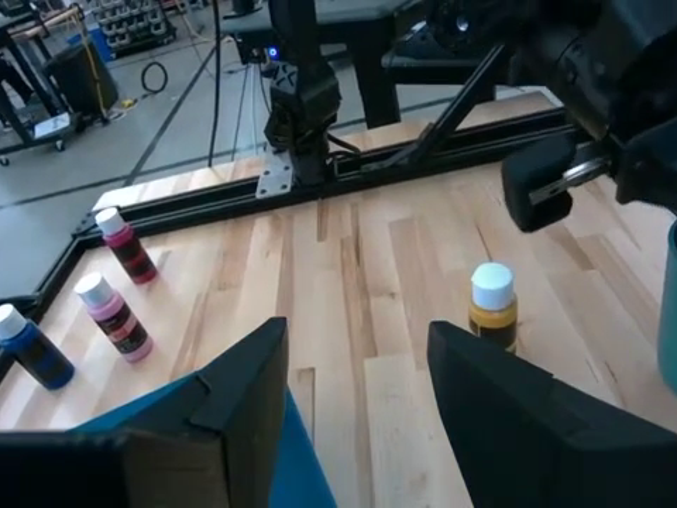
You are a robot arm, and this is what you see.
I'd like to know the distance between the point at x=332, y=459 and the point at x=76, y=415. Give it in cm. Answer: 26.2 centimeters.
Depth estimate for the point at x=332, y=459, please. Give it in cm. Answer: 33.9 centimeters.
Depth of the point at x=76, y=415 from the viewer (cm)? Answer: 42.5 centimeters.
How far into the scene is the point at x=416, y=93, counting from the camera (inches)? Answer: 35.4 inches.
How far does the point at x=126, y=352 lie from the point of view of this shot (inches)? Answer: 17.9 inches.
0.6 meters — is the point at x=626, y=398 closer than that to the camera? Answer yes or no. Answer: Yes.
